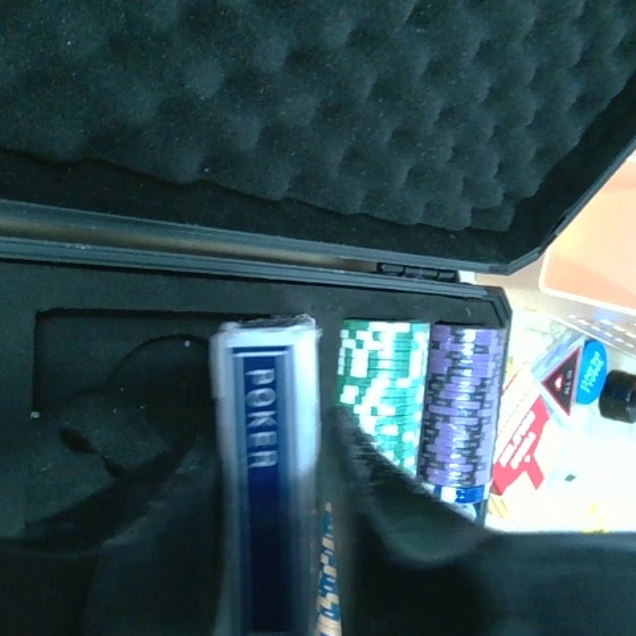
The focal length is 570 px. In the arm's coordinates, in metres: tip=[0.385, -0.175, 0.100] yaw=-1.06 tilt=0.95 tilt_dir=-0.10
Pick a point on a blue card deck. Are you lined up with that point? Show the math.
Blue card deck: at (266, 437)
Spot straight below the gripper: (183, 383)
Offset right in the image ≈ -0.023 m, after correcting for the viewing angle (in raw pixels, the point is right of the landing spot)
Offset up in the image ≈ 0.006 m, after correcting for the viewing angle (in raw pixels, the point is below the landing spot)
Image right, in the arm's axes = (cos(yaw), sin(yaw)) = (cos(-1.06), sin(-1.06)) = (0.489, -0.872)
Image up, in the arm's axes = (-sin(yaw), cos(yaw)) = (0.872, 0.489)
Move = offset right × image right + offset up × image up = -0.023 × (0.489, -0.872) + 0.006 × (0.872, 0.489) = (-0.006, 0.023) m
New position = tip + move = (0.385, -0.175) + (-0.006, 0.023) = (0.379, -0.152) m
Length of the move = √((-0.006)² + 0.023²) = 0.024 m
Lined up (within 0.02 m)? 0.024 ≥ 0.02, so no
